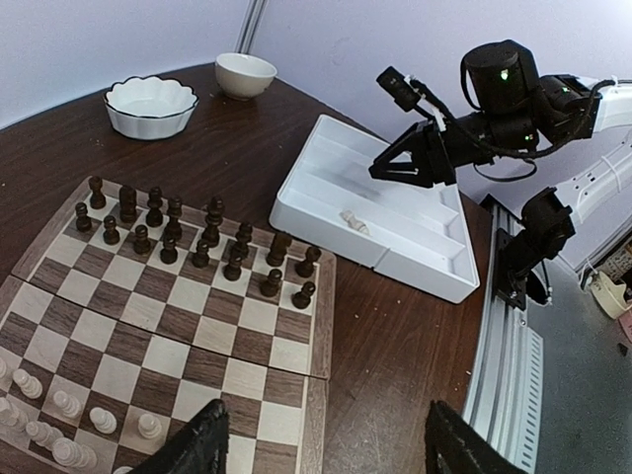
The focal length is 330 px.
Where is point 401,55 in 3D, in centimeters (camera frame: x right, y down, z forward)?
(16.1, -40.6, 61.6)

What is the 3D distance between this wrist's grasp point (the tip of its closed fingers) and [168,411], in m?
0.16

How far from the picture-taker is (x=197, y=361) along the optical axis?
0.736ft

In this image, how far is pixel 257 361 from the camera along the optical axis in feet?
0.80

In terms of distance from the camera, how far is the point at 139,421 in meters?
0.18

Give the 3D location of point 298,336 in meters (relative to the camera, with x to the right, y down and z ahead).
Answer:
(-0.023, 0.075, 0.272)

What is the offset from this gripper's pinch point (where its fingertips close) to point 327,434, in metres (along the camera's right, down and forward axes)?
(0.000, 0.102, 0.154)

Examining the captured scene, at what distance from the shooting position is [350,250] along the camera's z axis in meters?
0.38

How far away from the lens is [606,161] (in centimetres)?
36.6

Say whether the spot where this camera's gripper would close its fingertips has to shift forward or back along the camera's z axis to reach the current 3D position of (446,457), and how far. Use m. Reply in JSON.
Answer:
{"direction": "back", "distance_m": 0.020}

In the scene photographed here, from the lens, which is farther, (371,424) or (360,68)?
(360,68)

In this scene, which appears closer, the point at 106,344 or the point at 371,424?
the point at 106,344

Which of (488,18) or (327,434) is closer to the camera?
(327,434)

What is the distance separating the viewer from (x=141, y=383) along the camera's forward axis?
0.20 m

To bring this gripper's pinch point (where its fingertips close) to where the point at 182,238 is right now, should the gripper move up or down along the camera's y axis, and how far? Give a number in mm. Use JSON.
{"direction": "up", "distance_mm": 61}

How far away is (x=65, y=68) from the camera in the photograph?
14.57 inches

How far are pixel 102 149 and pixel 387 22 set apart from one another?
0.60 meters

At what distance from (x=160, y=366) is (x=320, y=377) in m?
0.12

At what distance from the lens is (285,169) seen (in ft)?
1.53

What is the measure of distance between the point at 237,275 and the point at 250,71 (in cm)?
47.5

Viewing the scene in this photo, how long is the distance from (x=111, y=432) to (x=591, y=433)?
0.59 m

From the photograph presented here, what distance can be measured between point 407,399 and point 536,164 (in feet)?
1.93

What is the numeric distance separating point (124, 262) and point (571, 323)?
69.7 centimetres

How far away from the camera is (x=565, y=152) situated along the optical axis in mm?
561

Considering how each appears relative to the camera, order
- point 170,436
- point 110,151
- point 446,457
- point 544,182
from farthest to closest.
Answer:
point 544,182
point 110,151
point 170,436
point 446,457

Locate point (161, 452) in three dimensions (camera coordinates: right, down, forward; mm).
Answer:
(-38, 48, 61)

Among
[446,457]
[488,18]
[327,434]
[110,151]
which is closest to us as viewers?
[446,457]
